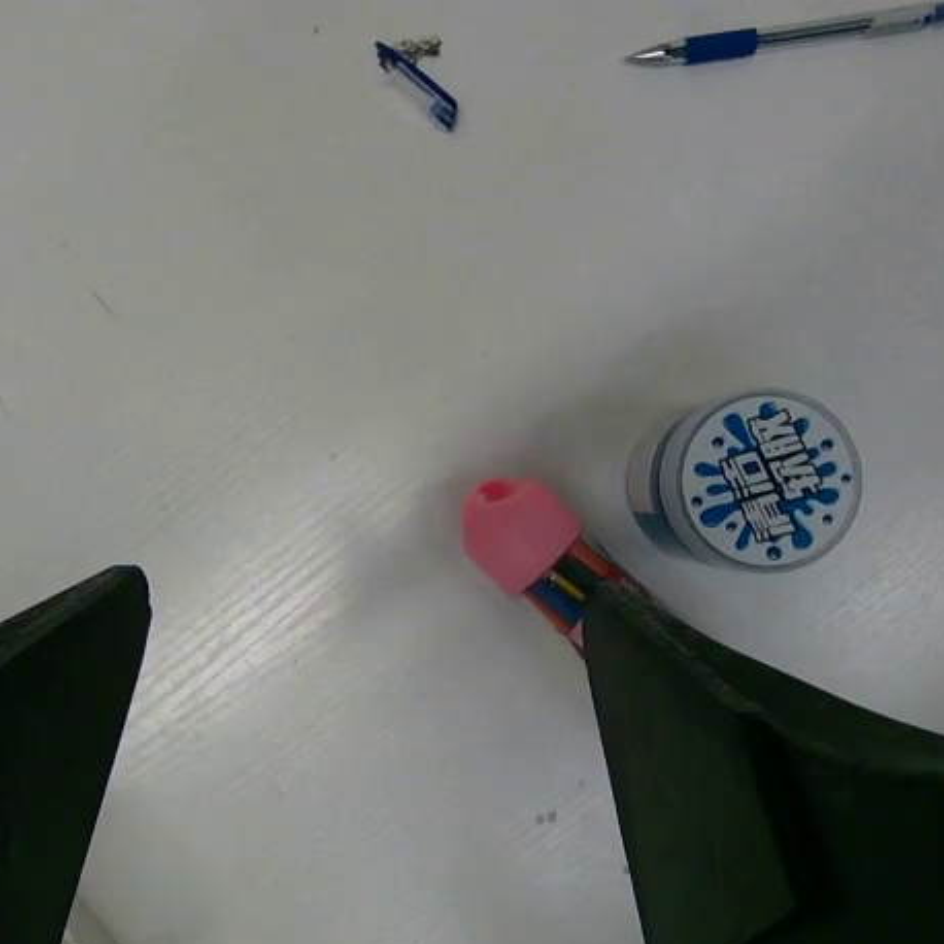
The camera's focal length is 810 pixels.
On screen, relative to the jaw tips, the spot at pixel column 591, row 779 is lower.
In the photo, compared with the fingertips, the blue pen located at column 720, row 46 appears higher.
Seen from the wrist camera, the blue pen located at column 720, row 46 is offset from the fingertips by 0.142 m right.
